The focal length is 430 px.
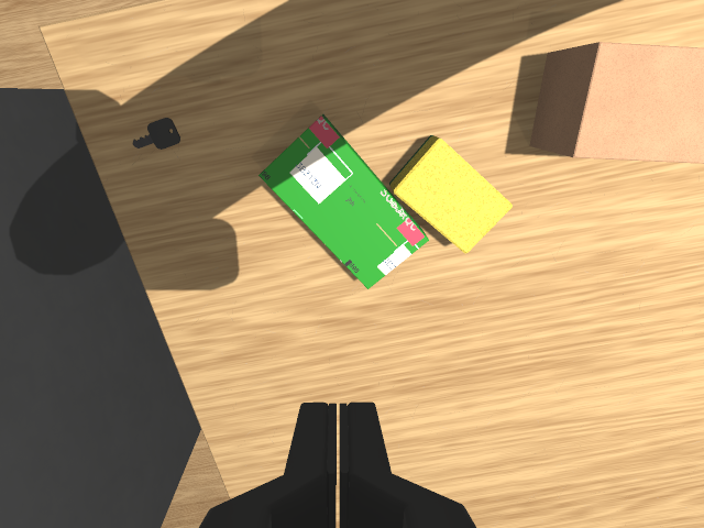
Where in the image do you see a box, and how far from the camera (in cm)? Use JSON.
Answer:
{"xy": [343, 202], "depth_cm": 38.5}

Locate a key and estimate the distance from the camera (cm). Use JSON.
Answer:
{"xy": [160, 134], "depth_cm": 39.0}

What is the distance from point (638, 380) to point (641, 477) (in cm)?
16.2

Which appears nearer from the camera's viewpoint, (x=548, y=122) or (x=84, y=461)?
(x=548, y=122)

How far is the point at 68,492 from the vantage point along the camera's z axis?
663mm

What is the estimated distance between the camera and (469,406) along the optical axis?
1.690 ft

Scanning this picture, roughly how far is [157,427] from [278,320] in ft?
2.15

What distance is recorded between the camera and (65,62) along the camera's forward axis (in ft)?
1.21

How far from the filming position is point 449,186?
1.245 ft

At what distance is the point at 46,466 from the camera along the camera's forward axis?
632 millimetres

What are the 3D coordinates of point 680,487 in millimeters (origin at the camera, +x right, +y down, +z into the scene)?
(439, 299, 575)

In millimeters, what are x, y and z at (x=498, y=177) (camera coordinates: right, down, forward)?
(142, -83, 416)

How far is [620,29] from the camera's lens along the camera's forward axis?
37.2cm

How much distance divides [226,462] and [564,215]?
48.6 cm

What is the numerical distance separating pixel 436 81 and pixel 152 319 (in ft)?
2.85

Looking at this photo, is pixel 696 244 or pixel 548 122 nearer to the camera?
pixel 548 122

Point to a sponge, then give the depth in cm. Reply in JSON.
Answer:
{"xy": [449, 194], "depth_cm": 38.2}

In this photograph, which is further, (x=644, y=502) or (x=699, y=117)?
(x=644, y=502)

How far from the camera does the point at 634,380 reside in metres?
0.51

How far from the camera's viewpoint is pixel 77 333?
74.7 centimetres
